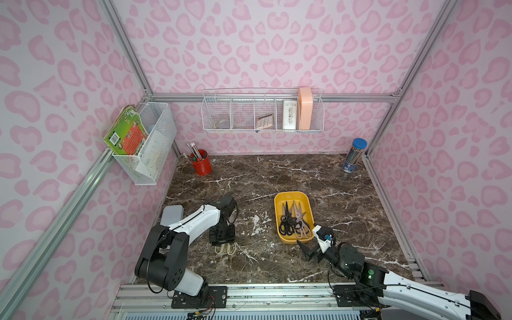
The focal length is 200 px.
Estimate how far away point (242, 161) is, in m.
1.201
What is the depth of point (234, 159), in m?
1.221
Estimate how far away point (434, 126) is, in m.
0.817
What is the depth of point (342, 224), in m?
0.937
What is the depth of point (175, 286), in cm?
46.0
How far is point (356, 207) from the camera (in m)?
0.993
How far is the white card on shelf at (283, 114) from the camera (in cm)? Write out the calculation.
Edge pixels: (283, 100), (283, 129)
Actual size ≈ 13.6 cm
Apparent size = 129 − 100 = 29 px
Distance from the camera = focal length × actual size / apparent size = 200 × 13.6 / 29 = 93.8 cm
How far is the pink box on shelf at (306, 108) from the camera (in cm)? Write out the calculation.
Edge pixels: (306, 87), (306, 130)
Actual size ≈ 18.3 cm
Apparent size = 130 − 87 = 43 px
Distance from the camera = focal length × actual size / apparent size = 200 × 18.3 / 43 = 85.1 cm
